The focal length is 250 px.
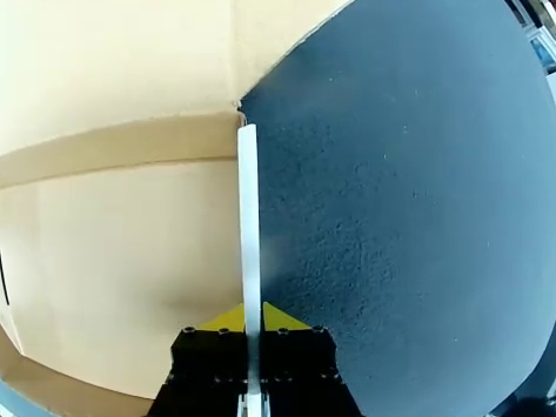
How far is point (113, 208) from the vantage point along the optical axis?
0.338 feet

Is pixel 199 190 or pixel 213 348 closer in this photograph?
pixel 213 348

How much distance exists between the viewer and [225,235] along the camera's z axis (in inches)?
4.39

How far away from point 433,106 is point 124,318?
21.8cm

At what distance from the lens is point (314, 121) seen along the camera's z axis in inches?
4.44

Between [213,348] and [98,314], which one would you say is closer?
[213,348]

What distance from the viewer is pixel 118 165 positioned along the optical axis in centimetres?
10.3

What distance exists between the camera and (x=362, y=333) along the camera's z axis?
114 millimetres

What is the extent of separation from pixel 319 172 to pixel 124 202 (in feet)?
0.311

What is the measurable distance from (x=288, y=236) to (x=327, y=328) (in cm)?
5.1

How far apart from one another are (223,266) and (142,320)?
0.182ft

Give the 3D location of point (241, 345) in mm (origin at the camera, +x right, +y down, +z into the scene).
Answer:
(-11, 43, 69)

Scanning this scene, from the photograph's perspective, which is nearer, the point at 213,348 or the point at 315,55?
the point at 213,348

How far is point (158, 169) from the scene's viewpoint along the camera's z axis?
4.16 inches

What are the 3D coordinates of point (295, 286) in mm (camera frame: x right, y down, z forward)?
(9, 36, 111)

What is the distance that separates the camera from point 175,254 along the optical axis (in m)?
0.108

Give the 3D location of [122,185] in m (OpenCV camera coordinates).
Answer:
(-0.075, -0.012, 0.103)

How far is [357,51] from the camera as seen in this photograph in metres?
0.117

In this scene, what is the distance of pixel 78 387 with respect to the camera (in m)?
0.091

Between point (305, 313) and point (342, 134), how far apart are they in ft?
0.288

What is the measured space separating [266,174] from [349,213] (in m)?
0.043
